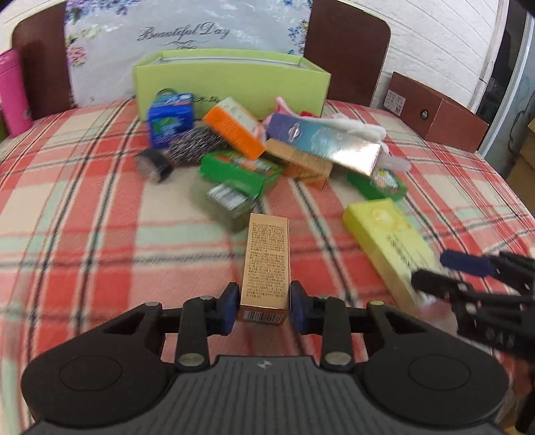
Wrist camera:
Between the tan box seen at 264,302 and the light green box seen at 253,77, the one more in the foreground is the tan box.
The real width of the tan box seen at 264,302 is roughly 1.1 in.
The camera depth at the plaid cloth is 7.0 in.
